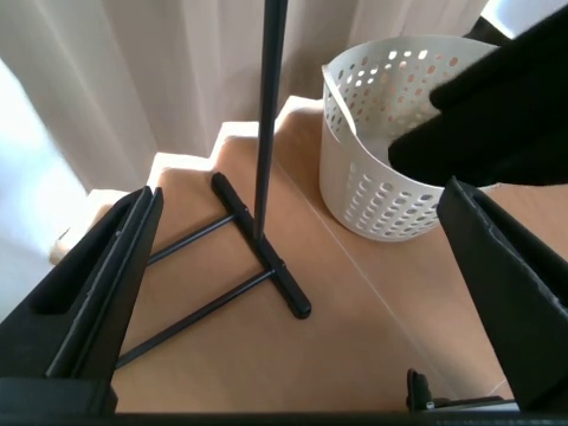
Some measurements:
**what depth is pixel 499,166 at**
About 612 mm from the camera.

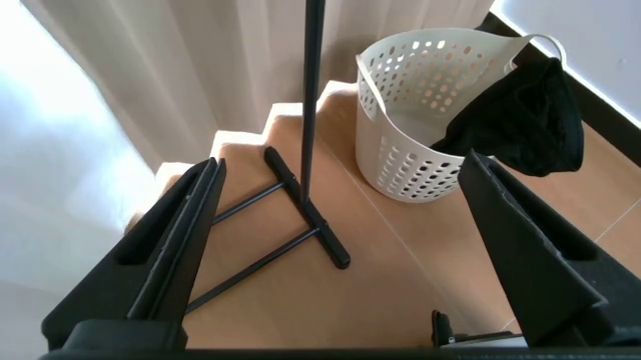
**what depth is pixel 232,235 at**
About 865 mm from the camera.

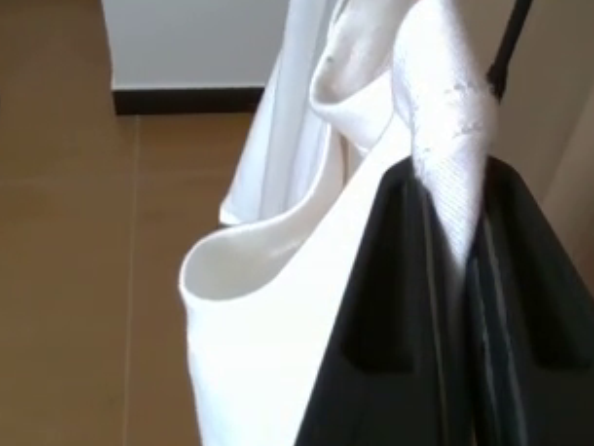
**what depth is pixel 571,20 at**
About 999 mm from the camera.

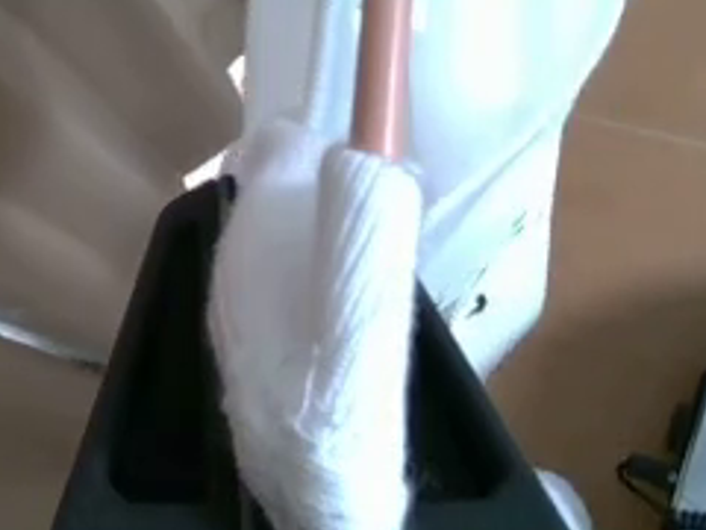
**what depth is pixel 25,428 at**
About 1130 mm from the camera.

